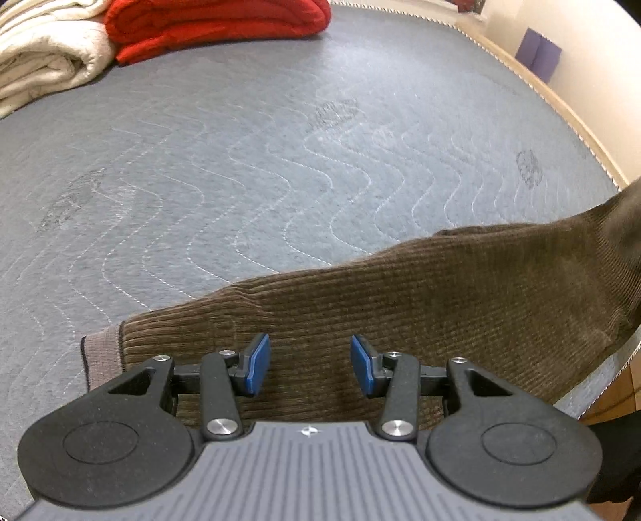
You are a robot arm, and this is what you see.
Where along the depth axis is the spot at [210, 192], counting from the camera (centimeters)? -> Roughly 32.6 centimeters.
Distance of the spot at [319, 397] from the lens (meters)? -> Roughly 0.189 meters.
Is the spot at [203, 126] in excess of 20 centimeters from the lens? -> Yes.
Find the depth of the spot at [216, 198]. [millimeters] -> Roughly 323 millimeters.
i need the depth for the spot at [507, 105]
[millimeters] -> Roughly 590 millimeters.
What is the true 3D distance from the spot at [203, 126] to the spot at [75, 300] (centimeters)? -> Roughly 30.0 centimeters.
